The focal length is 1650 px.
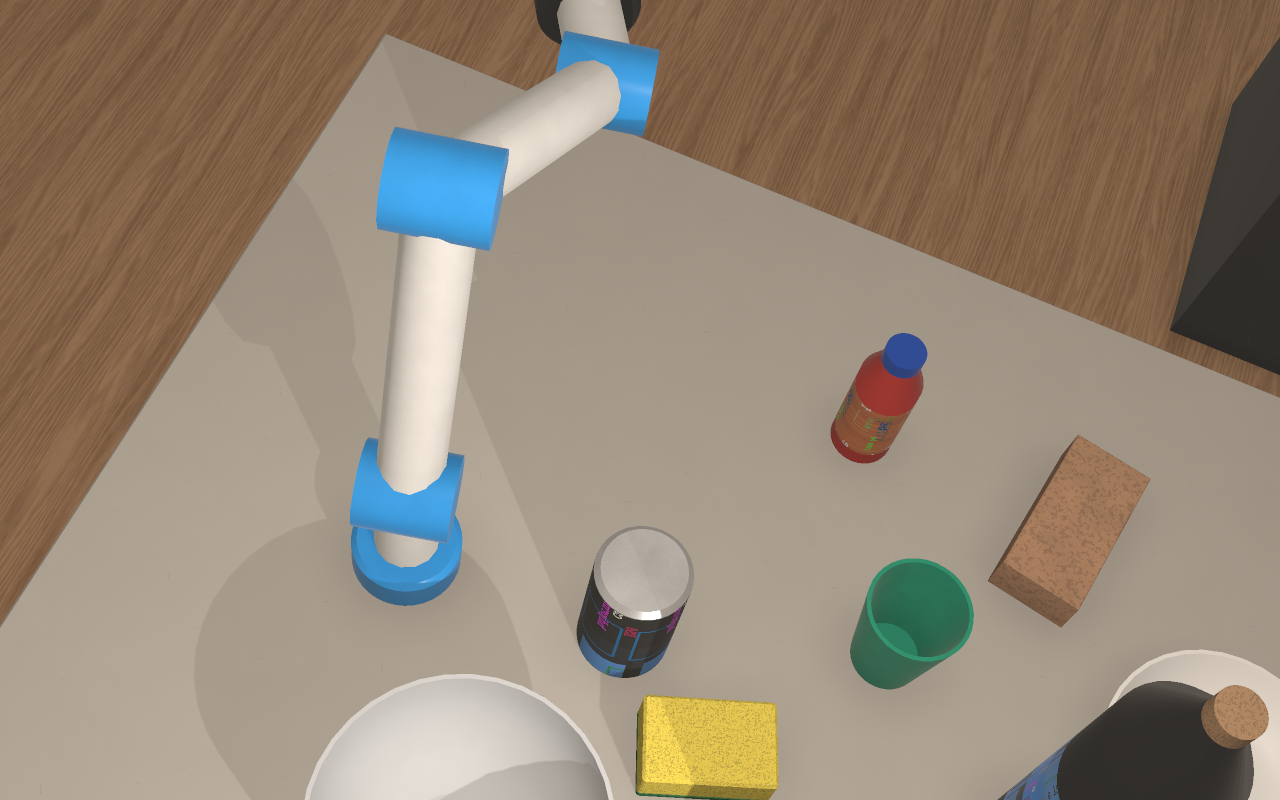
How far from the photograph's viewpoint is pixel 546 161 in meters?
1.00

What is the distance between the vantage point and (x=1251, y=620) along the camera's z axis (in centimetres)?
125.0

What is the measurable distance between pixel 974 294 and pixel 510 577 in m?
0.46

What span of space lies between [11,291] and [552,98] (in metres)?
1.25

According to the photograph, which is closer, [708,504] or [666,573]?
[666,573]

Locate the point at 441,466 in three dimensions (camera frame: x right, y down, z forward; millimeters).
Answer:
(-127, 43, 1057)

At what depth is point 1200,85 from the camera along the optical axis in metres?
2.46

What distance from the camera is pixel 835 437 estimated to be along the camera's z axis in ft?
4.16

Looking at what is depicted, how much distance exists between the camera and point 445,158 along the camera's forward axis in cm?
90.8

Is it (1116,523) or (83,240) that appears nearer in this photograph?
(1116,523)

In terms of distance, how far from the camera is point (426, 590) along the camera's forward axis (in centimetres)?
114.6

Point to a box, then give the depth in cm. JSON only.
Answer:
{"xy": [1069, 531], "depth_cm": 122.2}

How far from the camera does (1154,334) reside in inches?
87.70

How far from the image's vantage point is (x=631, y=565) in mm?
1071

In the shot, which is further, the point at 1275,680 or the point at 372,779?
the point at 1275,680

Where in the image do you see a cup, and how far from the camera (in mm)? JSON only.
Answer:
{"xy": [910, 622], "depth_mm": 1193}

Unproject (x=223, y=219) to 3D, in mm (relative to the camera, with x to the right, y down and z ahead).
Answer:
(-535, -232, 2120)

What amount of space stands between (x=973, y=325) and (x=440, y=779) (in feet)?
1.86

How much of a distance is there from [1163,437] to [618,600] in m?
0.51
